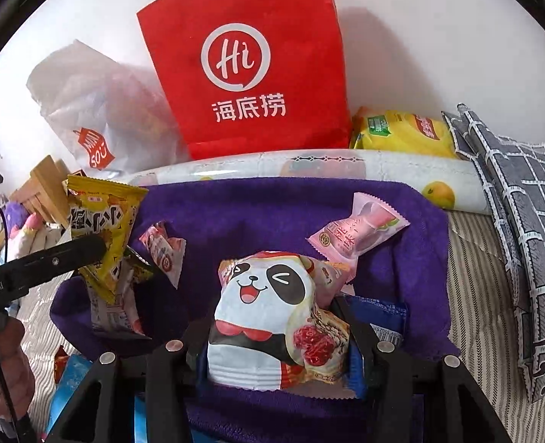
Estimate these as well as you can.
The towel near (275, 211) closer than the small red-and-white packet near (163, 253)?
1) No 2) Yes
1) No
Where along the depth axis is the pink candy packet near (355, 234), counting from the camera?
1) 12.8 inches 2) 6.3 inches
2) 6.3 inches
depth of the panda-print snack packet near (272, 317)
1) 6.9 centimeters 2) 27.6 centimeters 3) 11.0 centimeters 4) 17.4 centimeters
1) 6.9 centimeters
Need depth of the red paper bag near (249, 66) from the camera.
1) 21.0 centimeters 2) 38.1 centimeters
1) 21.0 centimeters
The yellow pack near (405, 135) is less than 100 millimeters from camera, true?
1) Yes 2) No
2) No
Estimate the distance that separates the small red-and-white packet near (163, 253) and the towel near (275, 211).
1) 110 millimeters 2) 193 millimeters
1) 110 millimeters
